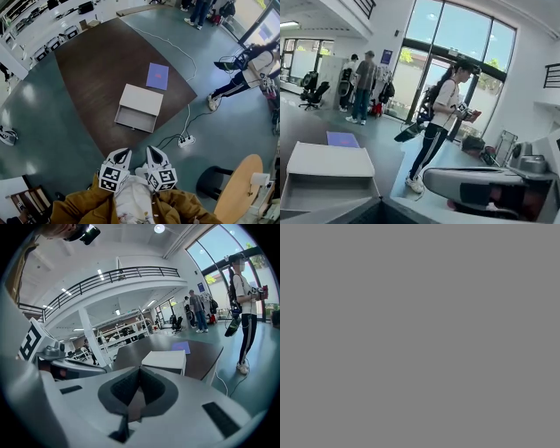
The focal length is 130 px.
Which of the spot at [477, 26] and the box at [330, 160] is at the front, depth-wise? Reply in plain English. The box at [330, 160] is closer.
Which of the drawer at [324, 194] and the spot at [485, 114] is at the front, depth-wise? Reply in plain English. The drawer at [324, 194] is closer.
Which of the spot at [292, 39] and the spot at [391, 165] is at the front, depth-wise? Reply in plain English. The spot at [391, 165] is closer.
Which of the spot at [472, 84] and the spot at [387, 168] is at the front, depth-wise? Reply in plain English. The spot at [387, 168] is closer.
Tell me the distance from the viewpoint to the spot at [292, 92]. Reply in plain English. Its depth is about 12.7ft.
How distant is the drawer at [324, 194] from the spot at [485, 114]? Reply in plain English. That's roughly 16.7ft.
